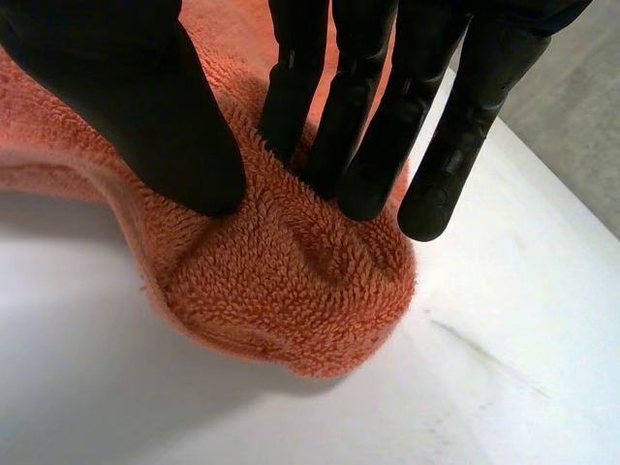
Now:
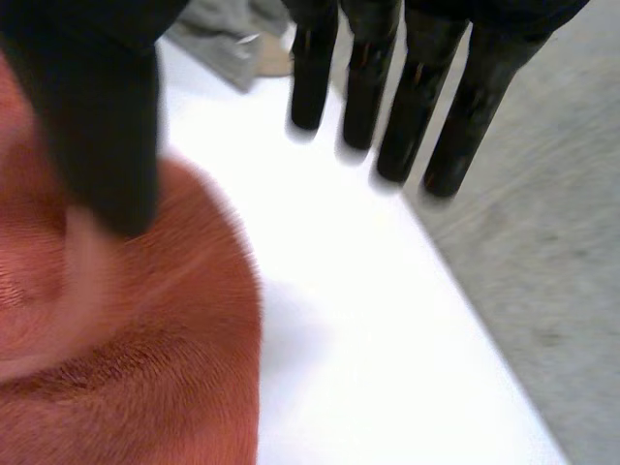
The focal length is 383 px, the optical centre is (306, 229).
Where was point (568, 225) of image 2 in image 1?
out of view
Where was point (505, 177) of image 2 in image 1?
[587, 37]
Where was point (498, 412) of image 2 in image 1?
[616, 263]
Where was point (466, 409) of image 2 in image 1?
[591, 256]
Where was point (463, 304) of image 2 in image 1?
[553, 178]
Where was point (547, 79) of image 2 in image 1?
out of view
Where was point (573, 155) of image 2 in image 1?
out of view
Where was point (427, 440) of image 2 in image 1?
[573, 274]
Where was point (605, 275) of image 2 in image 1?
out of view
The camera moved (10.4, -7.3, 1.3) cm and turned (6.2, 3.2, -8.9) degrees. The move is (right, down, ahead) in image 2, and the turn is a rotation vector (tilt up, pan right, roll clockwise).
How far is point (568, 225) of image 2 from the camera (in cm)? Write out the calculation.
In image 1: out of view, so can't triangulate
Depth ≈ 52.0 cm
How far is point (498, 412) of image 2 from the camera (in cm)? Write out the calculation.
In image 1: (616, 263)
Lens distortion: small
Without the rotation = (616, 263) rotated by (-6.2, -3.2, 8.9) degrees = (577, 348)
Parallax in x = 577 - 498 = 79 px
Pixels from centre = 577 - 306 = 271 px
Depth = (focal length · move right - pixels from centre · move ahead) / parallax = (383 · 10.4 - 271 · 1.3) / 79 = (3983.2 - 352.3) / 79 = 3630.9 / 79 = 46.0 cm
